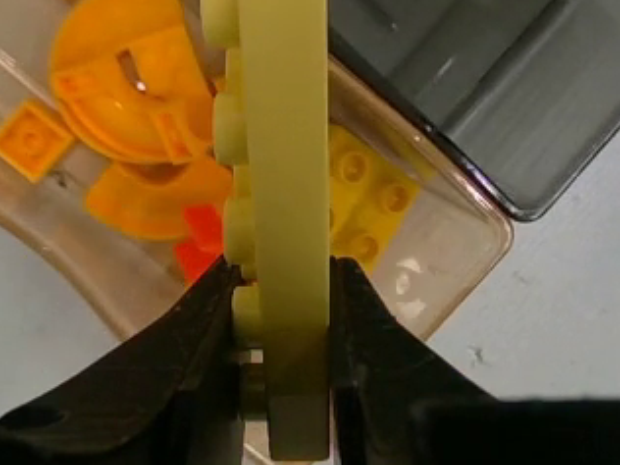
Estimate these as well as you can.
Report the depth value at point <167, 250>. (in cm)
22.7
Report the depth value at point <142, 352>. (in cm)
9.6
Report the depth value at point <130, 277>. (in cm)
22.7
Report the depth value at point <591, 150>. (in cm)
17.2
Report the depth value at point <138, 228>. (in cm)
21.4
